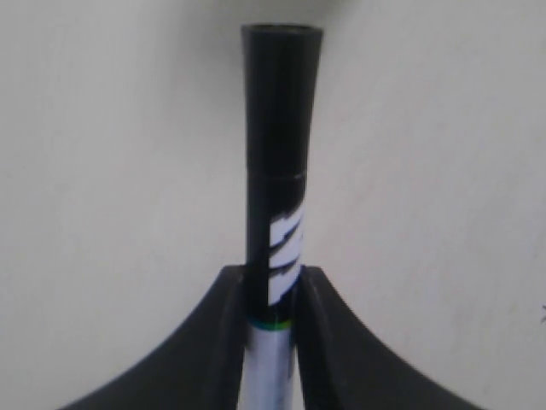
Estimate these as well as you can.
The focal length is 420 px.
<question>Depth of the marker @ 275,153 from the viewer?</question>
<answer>8.3 cm</answer>
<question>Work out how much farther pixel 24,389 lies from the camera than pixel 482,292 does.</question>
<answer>10.8 cm</answer>
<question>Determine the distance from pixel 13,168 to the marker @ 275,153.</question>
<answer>20.1 cm</answer>
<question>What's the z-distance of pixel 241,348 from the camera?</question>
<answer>9.8 cm</answer>
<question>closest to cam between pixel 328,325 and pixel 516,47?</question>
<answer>pixel 328,325</answer>
